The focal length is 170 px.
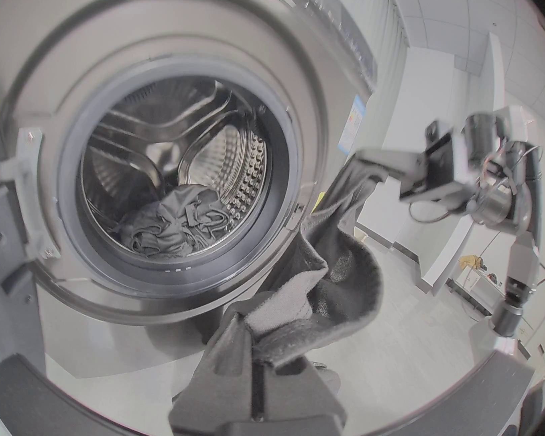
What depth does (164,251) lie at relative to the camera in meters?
0.28

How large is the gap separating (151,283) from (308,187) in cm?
31.5

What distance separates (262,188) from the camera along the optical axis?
1.156ft

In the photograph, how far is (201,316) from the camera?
30.9cm

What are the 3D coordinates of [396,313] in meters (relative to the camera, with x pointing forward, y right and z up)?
(0.907, 0.804, -0.606)

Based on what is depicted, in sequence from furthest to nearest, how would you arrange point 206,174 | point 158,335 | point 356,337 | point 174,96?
point 356,337, point 206,174, point 174,96, point 158,335

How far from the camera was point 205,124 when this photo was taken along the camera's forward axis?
405 millimetres

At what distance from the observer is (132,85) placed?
9.1 cm

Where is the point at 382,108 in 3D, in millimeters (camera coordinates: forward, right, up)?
(1579, 1255, 1210)

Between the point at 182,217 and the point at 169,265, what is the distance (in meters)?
0.13

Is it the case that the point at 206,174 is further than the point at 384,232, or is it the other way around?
the point at 384,232

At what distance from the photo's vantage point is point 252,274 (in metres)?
0.35

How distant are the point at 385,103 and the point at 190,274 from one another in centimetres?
240.4

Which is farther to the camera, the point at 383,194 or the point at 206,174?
the point at 383,194

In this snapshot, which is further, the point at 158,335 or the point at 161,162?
the point at 161,162

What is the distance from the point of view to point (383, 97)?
1.49 metres

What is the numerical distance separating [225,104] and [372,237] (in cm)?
245.4

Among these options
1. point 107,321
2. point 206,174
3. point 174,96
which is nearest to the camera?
point 107,321

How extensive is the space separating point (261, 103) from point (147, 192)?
38.1 cm

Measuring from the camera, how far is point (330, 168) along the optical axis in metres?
0.34

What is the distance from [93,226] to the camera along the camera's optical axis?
0.16 m

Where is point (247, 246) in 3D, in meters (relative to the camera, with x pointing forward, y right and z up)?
(0.330, -0.048, -0.054)

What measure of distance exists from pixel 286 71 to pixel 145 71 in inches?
6.47
